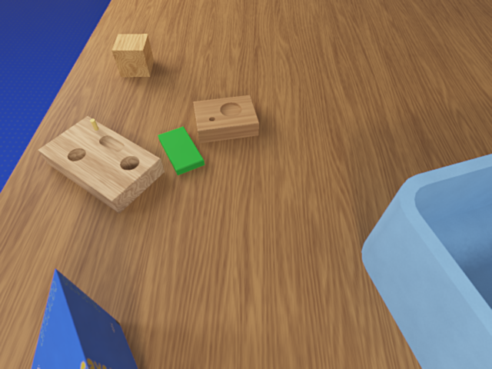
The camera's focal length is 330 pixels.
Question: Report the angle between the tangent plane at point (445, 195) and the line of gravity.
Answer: 0 degrees

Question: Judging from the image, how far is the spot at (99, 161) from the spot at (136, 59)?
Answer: 15 centimeters

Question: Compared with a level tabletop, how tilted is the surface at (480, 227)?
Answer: 0 degrees

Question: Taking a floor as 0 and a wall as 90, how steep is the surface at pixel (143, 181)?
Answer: 90 degrees

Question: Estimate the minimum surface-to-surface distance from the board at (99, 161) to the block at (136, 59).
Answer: 9 centimeters

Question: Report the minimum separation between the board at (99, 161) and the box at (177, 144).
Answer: 1 centimeter

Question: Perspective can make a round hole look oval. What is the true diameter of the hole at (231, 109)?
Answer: 2 centimeters

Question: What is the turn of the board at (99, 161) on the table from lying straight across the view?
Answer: 34 degrees

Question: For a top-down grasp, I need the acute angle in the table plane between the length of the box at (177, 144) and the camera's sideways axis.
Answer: 62 degrees

